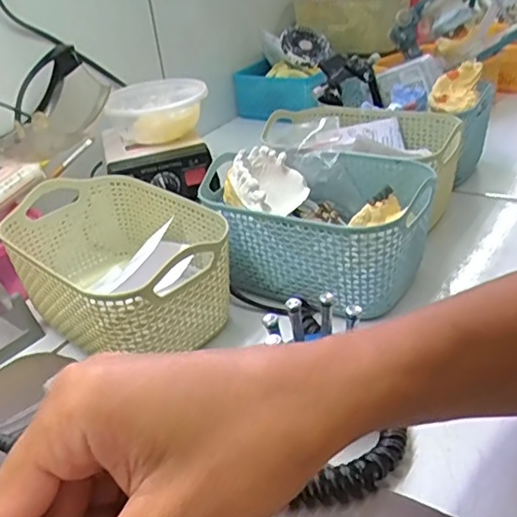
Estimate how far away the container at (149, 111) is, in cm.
58.3
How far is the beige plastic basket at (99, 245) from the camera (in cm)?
43.7
